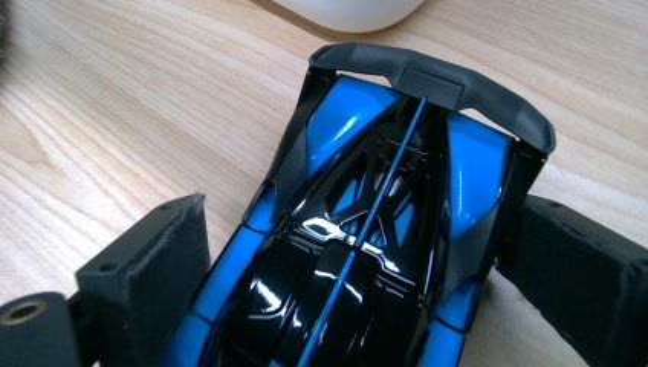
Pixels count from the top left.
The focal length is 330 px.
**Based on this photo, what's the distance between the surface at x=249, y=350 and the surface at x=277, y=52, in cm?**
Around 11.6 cm, point to point.

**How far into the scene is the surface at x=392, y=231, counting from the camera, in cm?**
Estimated at 7.3 cm.

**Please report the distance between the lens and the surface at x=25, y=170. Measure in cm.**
It's about 12.2 cm away.

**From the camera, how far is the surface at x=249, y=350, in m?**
Around 0.065 m.

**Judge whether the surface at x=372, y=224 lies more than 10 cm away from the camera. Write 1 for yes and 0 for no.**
0

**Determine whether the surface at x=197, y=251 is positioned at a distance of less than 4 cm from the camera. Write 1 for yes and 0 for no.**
0

